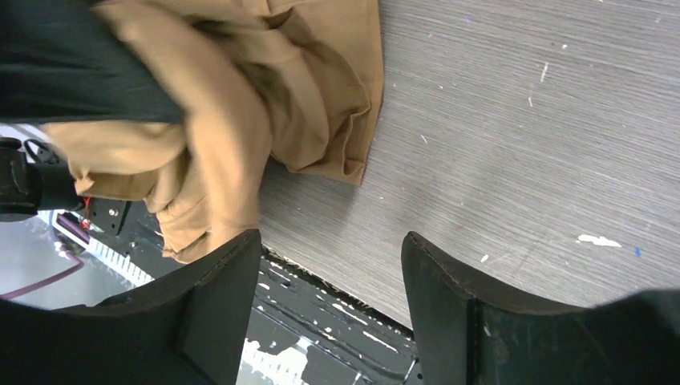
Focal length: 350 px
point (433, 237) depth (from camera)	13.1 inches
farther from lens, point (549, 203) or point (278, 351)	Point (278, 351)
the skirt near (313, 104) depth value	12.1 inches
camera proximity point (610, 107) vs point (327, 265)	Point (610, 107)
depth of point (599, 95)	11.1 inches
